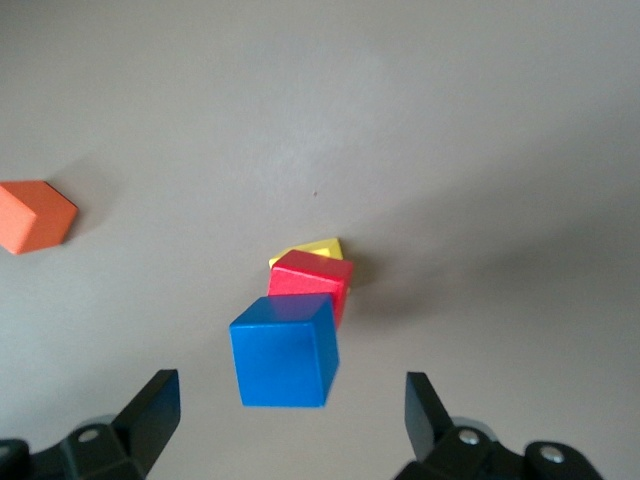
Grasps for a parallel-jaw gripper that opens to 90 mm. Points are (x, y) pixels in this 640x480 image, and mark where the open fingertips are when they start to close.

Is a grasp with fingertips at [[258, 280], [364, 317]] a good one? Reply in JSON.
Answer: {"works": false, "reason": "slips"}

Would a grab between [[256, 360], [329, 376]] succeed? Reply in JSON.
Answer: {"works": false, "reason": "too_narrow"}

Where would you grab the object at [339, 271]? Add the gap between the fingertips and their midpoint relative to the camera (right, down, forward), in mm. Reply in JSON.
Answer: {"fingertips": [[235, 310], [350, 338]], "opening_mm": 73, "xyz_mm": [-19, 51, 237]}

